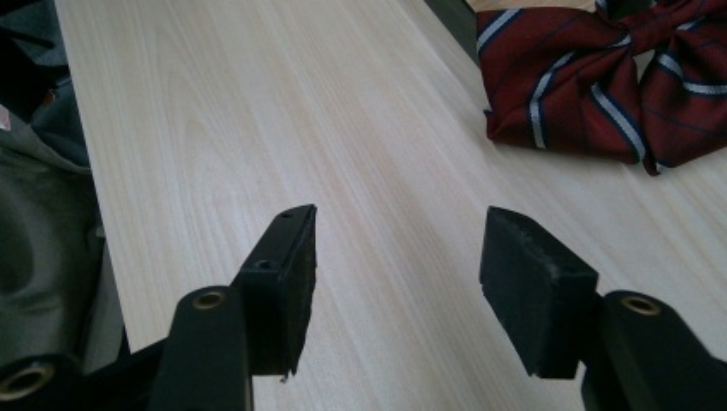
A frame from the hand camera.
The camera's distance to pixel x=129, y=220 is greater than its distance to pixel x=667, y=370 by 16.0 cm.
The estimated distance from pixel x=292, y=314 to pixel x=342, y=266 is 10.5 cm.
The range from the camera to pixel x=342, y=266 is 18.3 cm.
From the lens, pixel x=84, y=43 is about 26.5 cm away.
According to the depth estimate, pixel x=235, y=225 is 19.9 cm from the camera.
